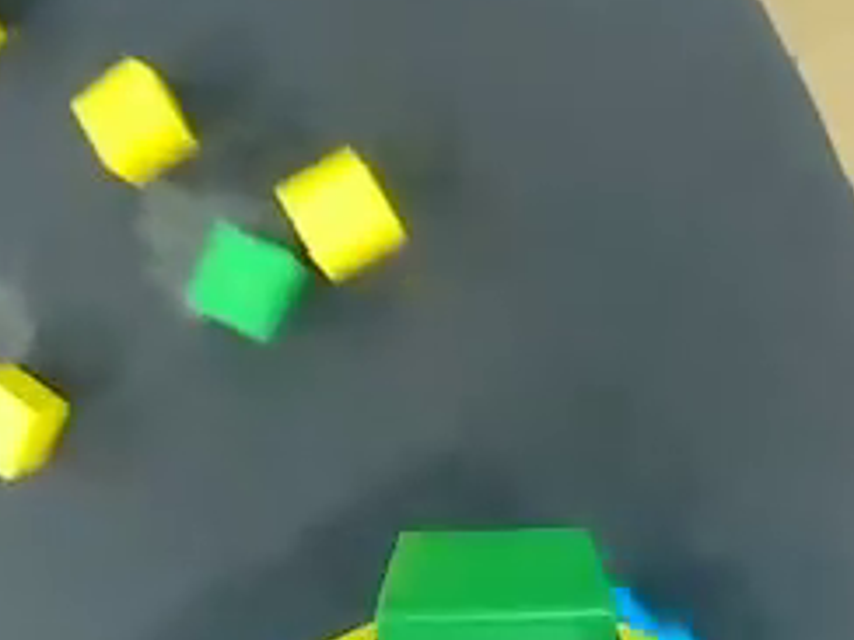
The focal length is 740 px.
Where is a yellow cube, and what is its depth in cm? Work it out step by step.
Position in the image: (344, 218)
Edges: (302, 237), (384, 190)
Size in pixels = √((384 - 302)² + (237 - 190)²) = 95 px
Physical size ≈ 3.1 cm
Distance from the camera = focal length × physical size / size in pixels = 740 × 3.1 / 95 = 24.1 cm
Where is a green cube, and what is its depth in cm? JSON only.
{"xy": [243, 285], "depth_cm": 23.3}
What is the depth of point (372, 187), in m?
0.23
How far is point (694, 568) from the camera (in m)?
0.30
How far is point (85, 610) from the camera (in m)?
0.25
